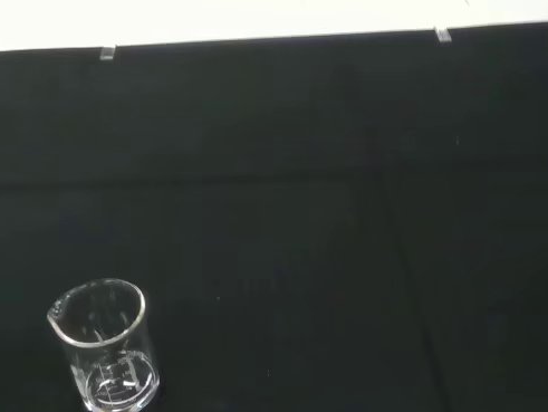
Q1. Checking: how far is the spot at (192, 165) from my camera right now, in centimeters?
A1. 80.4 cm.

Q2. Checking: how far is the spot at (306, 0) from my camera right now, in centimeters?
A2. 112.9 cm.

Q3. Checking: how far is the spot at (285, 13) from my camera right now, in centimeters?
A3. 110.6 cm.

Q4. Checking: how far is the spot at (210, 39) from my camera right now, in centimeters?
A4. 106.0 cm.

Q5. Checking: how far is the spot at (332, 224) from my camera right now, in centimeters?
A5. 72.2 cm.

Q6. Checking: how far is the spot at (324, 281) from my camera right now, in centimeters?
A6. 65.8 cm.

